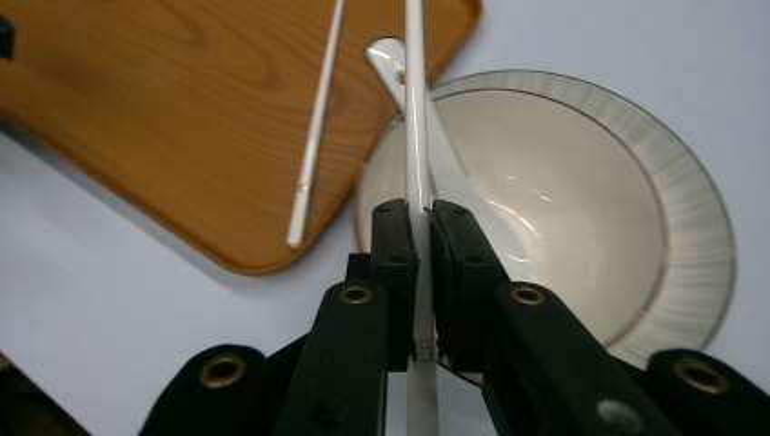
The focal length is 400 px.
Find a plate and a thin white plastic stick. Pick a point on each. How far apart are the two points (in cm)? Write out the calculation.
Plate: pixel (607, 238), depth ≈ 18.7 cm
Thin white plastic stick: pixel (295, 237), depth ≈ 21.9 cm
Offset across the image ≈ 15.5 cm
Depth offset = 21.9 - 18.7 = 3.2 cm
Straight-line distance = √(offset across the image² + depth offset²) = √(15.5² + 3.2²) = 15.8 cm
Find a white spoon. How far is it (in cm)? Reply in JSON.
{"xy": [453, 184], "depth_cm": 17.4}
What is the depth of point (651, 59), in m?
0.27
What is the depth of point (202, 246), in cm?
22.1
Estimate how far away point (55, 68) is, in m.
0.28
